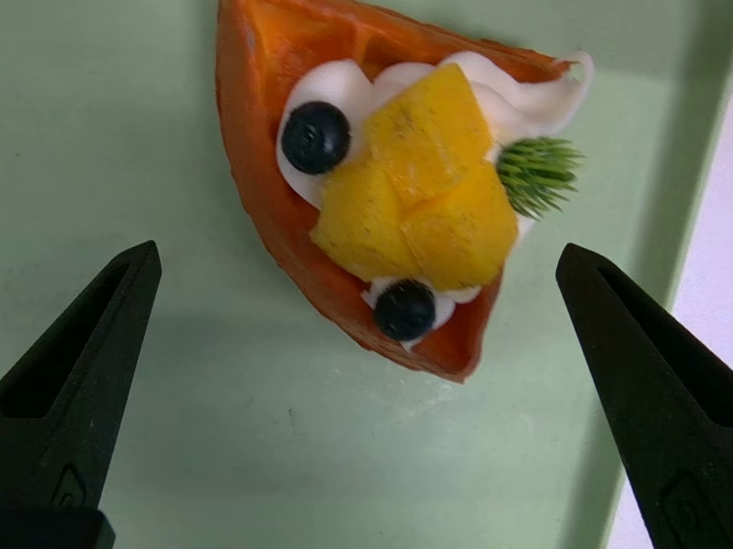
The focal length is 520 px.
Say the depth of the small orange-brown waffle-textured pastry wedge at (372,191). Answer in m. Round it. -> Approximately 0.09 m.
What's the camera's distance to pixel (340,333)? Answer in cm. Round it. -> Approximately 15 cm.
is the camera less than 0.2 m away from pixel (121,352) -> Yes.
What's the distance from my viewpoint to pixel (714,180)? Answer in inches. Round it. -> Approximately 7 in.
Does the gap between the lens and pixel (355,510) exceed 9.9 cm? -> Yes.
